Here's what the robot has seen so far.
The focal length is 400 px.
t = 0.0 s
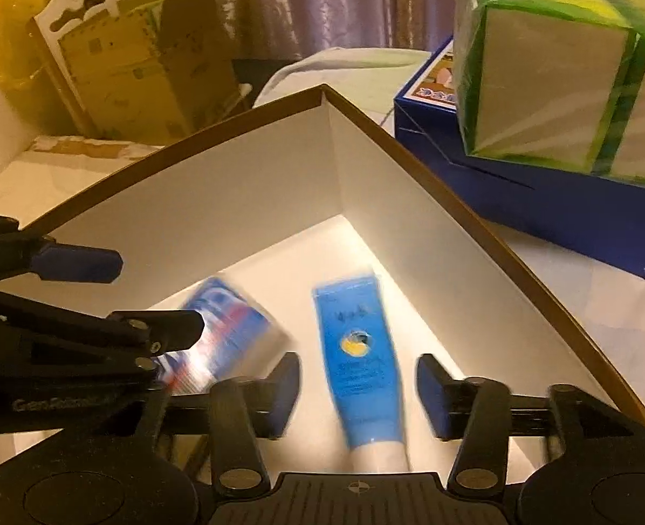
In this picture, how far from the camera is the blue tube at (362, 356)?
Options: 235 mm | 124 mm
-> 235 mm
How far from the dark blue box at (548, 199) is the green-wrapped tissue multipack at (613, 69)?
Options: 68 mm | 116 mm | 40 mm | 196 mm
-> 116 mm
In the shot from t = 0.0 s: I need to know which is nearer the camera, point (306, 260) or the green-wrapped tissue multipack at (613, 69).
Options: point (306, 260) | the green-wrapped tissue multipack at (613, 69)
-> the green-wrapped tissue multipack at (613, 69)
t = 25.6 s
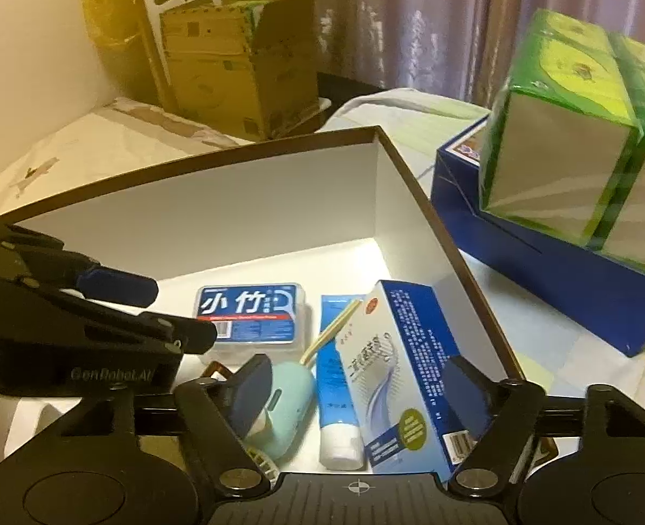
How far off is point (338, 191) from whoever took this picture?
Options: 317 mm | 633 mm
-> 317 mm
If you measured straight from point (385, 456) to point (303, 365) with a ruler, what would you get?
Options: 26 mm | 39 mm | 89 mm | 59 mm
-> 89 mm
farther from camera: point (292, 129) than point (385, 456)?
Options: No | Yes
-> Yes
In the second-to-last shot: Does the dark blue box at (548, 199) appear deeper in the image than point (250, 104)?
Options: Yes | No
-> No
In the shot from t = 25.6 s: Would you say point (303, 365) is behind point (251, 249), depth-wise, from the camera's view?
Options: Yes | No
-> No
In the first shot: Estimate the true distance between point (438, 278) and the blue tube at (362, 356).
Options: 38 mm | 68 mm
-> 68 mm
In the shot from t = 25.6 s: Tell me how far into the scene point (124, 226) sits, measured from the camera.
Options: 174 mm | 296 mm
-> 296 mm
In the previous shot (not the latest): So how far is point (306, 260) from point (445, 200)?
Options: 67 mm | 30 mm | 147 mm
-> 147 mm
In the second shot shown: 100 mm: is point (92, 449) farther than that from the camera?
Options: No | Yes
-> No
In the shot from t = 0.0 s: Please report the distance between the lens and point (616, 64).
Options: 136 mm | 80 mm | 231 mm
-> 136 mm
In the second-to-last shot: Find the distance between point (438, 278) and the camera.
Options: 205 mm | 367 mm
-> 205 mm
